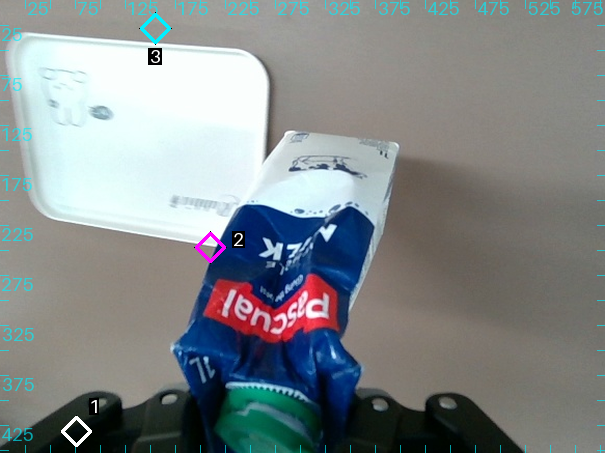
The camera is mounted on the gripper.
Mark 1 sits 10.0 cm from the camera.
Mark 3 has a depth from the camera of 42.1 cm.
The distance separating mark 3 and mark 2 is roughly 25.2 cm.
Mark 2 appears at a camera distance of 49.8 cm.
